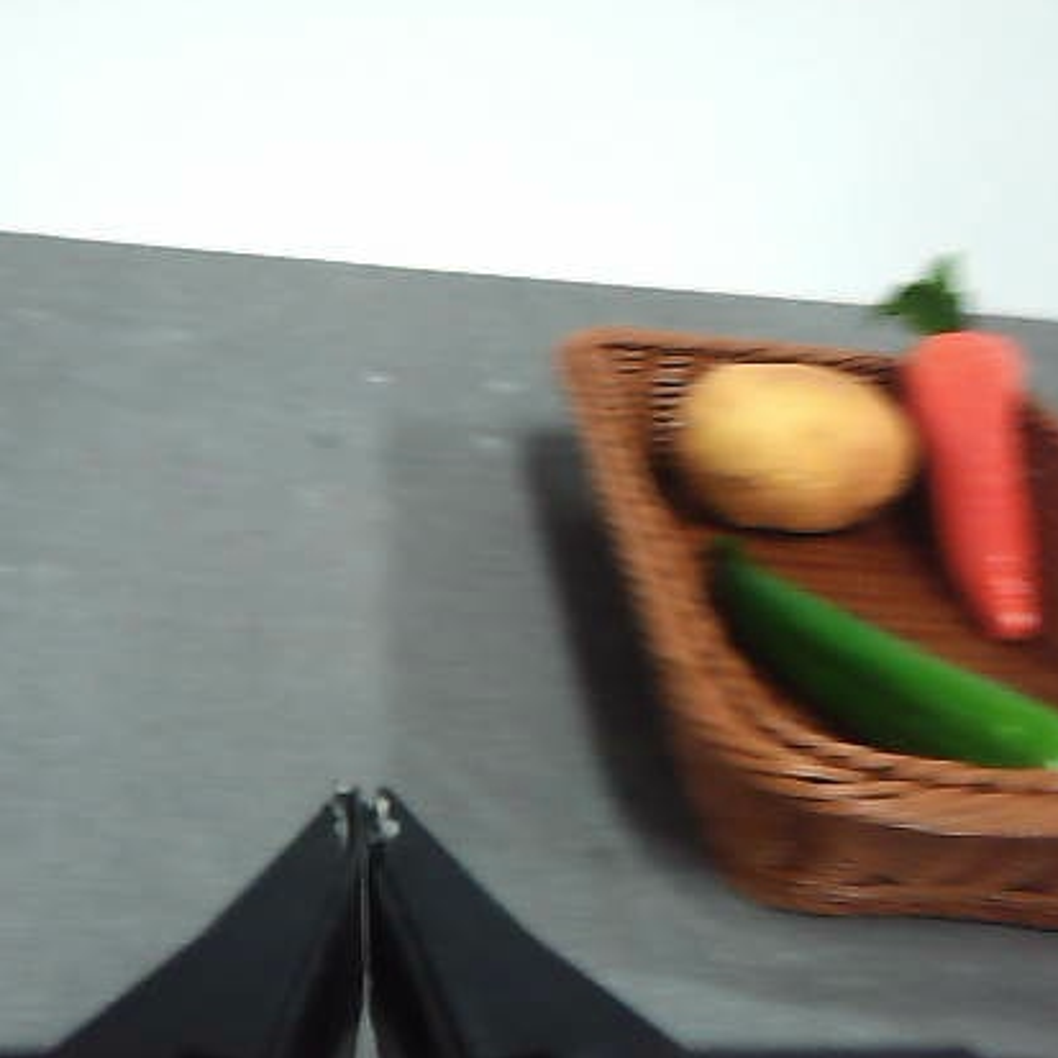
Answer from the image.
[INFO] range the dark-green pepper near [897, 677] to the yellow-brown potato near [795, 444]: 11.6 centimetres
[INFO] object length the yellow-brown potato: 8.9 centimetres
[INFO] the yellow-brown potato est. width: 6.1 centimetres
[INFO] nearer of the yellow-brown potato and the brown wicker basket: the brown wicker basket
[INFO] distance between the red-orange carrot near [979, 477] and the brown wicker basket near [859, 826]: 23.1 centimetres
